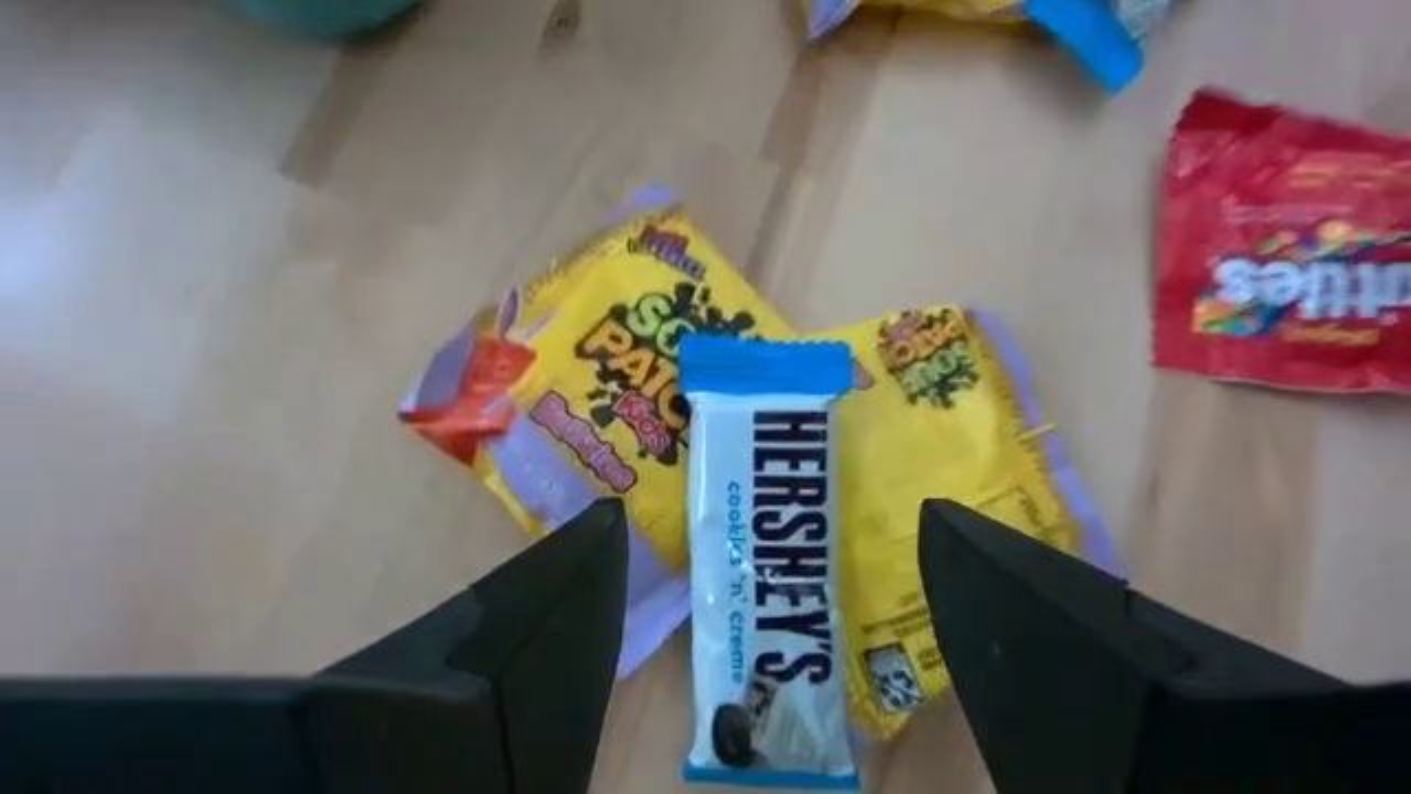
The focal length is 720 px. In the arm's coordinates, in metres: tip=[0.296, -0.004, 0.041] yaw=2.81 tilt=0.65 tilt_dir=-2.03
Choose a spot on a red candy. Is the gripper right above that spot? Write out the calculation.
Red candy: at (1282, 307)
Spot straight below the gripper: (754, 545)
Gap right in the image: about 0.132 m
Gap up in the image: about 0.058 m
Image right, in the arm's axes = (cos(yaw), sin(yaw)) = (cos(2.81), sin(2.81)) = (-0.946, 0.326)
Image up, in the arm's axes = (-sin(yaw), cos(yaw)) = (-0.326, -0.946)
Move = gap right * image right + gap up * image up = 0.132 * (-0.946, 0.326) + 0.058 * (-0.326, -0.946) = (-0.144, -0.012) m
Goal = tip + move = (0.296, -0.004) + (-0.144, -0.012) = (0.152, -0.016) m
Length of the move = sqrt((-0.144)^2 + (-0.012)^2) = 0.144 m
Lined up (within 0.02 m)? 0.144 >= 0.02, so no
